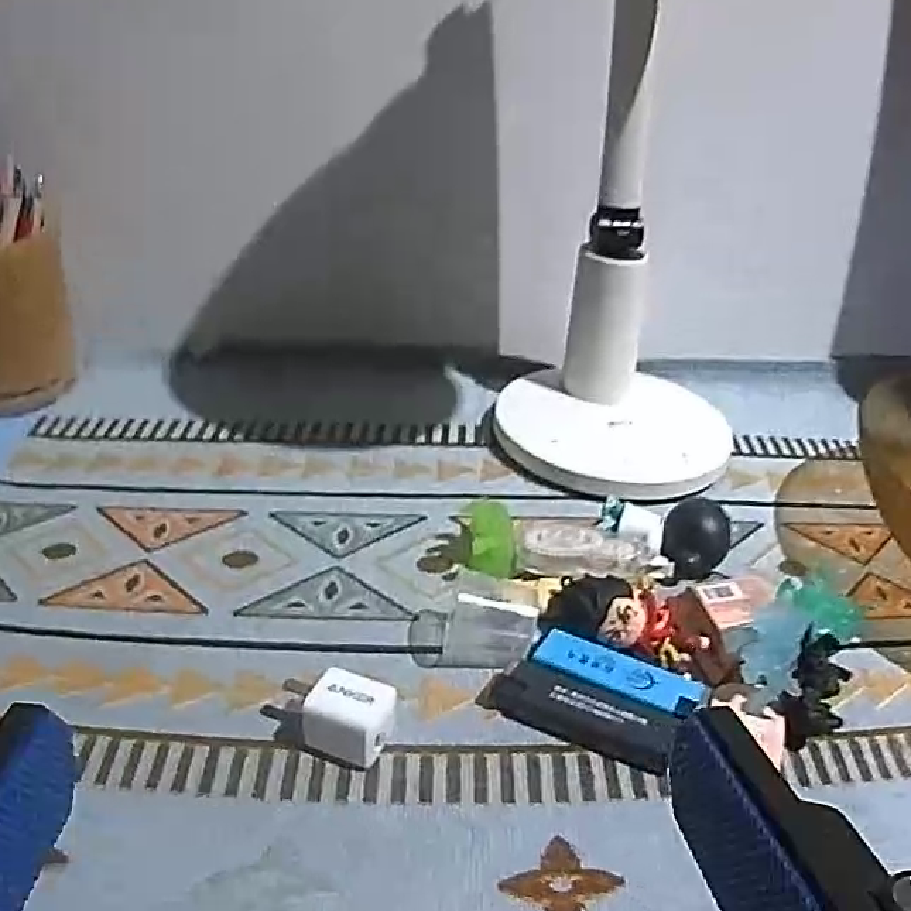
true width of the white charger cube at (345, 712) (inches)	1.3
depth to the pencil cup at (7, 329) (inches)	21.7
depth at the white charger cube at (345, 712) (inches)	12.4
